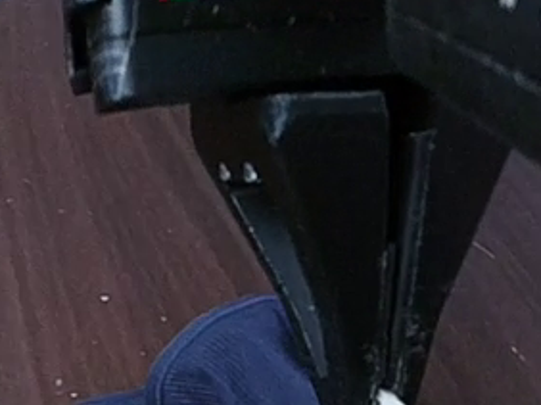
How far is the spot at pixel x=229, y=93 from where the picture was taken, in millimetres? 86mm
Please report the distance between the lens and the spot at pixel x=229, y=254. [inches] 13.0in
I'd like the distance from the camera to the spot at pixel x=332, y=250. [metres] 0.102m
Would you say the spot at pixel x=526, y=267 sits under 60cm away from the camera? yes
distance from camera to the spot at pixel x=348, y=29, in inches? 3.5in
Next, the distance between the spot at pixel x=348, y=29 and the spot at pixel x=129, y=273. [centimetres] 25.3cm
